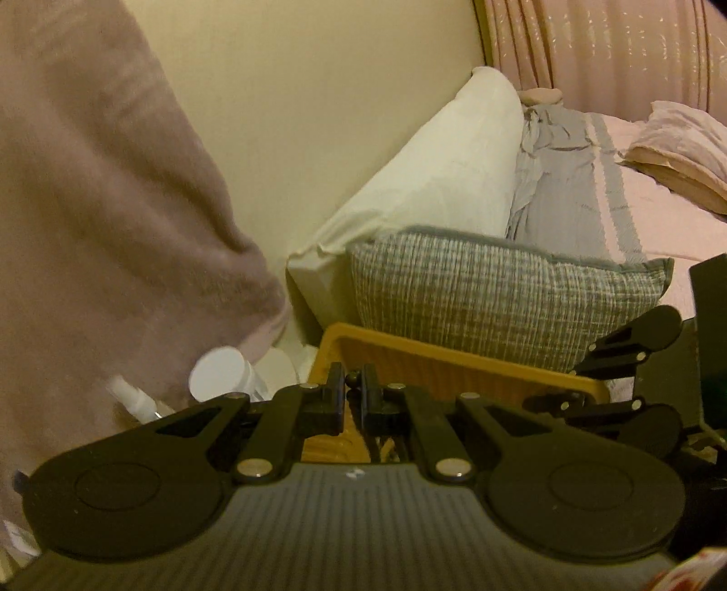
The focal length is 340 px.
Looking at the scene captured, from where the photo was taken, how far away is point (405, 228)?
38.1 centimetres

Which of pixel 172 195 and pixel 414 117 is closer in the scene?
pixel 172 195

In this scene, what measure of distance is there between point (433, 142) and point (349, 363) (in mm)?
486

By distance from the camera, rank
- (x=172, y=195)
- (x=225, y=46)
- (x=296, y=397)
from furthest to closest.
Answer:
1. (x=225, y=46)
2. (x=172, y=195)
3. (x=296, y=397)

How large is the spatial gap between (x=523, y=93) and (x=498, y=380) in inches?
72.60

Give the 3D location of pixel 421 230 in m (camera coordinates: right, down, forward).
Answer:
(0.075, -0.065, 0.370)

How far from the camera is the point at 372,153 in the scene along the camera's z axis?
62.5 cm

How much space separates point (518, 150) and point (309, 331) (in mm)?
903

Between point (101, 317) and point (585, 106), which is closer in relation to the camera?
point (101, 317)

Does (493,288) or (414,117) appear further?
(414,117)

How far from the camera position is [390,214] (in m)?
0.427

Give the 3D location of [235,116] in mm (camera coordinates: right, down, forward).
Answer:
(-142, -205, 347)

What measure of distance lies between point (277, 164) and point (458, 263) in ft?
0.869

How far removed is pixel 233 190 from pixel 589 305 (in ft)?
1.374

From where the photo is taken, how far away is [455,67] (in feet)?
3.525

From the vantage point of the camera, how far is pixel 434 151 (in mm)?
580

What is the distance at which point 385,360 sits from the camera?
0.316 metres

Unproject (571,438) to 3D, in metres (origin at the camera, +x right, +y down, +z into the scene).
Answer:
(0.050, 0.035, 0.061)

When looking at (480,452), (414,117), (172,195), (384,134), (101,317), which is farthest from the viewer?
(414,117)

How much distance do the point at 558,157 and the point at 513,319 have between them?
0.893 metres

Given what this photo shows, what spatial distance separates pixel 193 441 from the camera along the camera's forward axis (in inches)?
2.54

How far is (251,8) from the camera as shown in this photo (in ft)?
1.029

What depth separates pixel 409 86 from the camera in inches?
28.98
